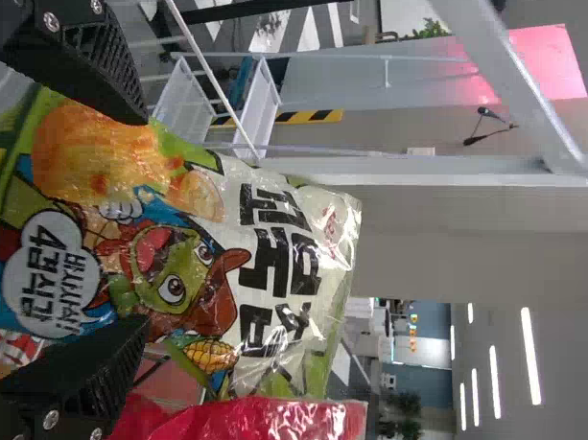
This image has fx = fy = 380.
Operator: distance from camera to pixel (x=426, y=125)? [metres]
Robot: 1.684m.
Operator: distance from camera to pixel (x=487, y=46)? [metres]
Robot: 0.168m.
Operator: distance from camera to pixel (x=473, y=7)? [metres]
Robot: 0.155m.
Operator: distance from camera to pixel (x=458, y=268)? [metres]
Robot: 1.640m.
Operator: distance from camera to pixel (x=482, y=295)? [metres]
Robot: 1.828m.
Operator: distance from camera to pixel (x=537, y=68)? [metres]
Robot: 1.778m.
